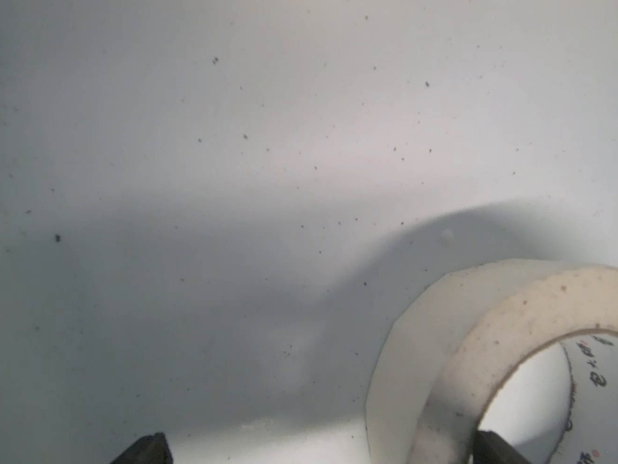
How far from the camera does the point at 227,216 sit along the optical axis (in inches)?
4.27

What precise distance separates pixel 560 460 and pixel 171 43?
0.687 feet

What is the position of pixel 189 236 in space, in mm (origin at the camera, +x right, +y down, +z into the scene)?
(-40, 2, 107)

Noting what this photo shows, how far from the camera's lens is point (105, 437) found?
106 millimetres

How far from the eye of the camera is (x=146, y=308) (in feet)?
0.349

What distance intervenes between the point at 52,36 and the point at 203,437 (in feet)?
0.423

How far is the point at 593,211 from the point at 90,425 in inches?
7.96

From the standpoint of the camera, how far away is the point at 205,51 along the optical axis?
10.5 cm

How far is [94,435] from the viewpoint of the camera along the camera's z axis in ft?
0.346

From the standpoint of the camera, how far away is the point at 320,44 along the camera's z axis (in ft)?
0.359

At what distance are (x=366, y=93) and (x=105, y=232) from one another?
97 mm

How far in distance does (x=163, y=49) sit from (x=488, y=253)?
0.433ft

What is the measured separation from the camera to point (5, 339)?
0.102 metres

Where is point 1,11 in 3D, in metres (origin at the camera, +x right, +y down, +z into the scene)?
(-0.089, -0.059, 0.098)

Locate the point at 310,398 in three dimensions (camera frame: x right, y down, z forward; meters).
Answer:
(0.001, 0.058, 0.114)

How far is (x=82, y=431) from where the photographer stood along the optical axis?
0.105 meters

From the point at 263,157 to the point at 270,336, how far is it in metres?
0.058

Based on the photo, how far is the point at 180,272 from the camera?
10.7 centimetres

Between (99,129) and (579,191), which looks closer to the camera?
(99,129)
